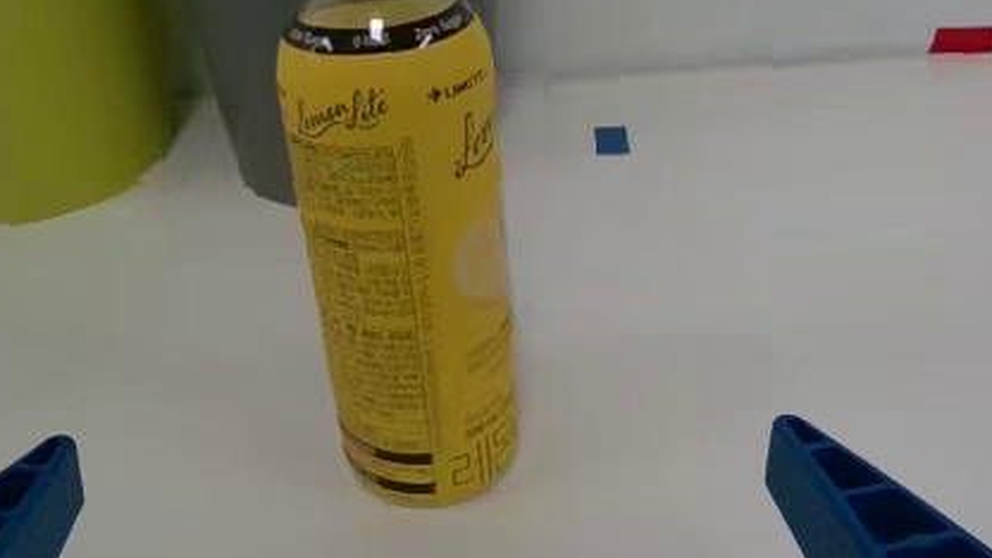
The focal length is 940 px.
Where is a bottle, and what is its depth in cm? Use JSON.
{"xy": [387, 98], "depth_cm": 24.6}
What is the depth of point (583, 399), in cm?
35.6
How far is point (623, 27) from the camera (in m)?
0.64
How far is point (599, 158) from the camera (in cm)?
53.5
